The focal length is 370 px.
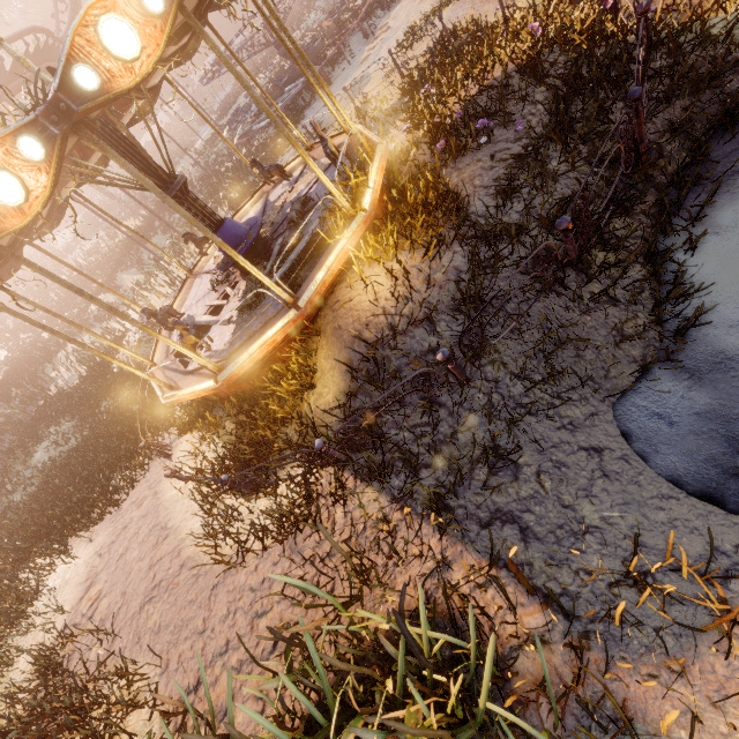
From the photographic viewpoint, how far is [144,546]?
6.41m

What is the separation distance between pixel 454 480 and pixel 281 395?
13.4 feet

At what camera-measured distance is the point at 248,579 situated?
16.2ft

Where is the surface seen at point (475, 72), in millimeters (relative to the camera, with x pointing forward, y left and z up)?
(8477, -2424, 6821)

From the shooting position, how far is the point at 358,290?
609 cm

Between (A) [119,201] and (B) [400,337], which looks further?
(A) [119,201]

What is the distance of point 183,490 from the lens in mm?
7129

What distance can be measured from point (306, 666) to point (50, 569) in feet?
24.9

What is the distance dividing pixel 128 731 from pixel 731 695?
237 inches

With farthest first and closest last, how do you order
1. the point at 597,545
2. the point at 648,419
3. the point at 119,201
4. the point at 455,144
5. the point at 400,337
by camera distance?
the point at 119,201, the point at 455,144, the point at 400,337, the point at 648,419, the point at 597,545

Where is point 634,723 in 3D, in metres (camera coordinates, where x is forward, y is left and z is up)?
(2.44, -1.75, -2.34)

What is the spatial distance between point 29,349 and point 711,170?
1313 inches

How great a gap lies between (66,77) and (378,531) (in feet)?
19.3

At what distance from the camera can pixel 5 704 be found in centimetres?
592

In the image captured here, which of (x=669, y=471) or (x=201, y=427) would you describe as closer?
(x=669, y=471)

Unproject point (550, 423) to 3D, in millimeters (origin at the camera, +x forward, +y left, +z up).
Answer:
(4305, -2105, -626)

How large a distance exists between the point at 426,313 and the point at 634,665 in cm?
366

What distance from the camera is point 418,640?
3.22 m

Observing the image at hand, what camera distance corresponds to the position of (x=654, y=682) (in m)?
2.32

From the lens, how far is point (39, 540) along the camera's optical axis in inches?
344

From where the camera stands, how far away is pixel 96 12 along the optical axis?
377 cm

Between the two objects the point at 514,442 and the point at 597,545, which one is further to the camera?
the point at 514,442

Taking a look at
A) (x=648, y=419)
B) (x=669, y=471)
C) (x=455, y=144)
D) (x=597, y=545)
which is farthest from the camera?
(x=455, y=144)
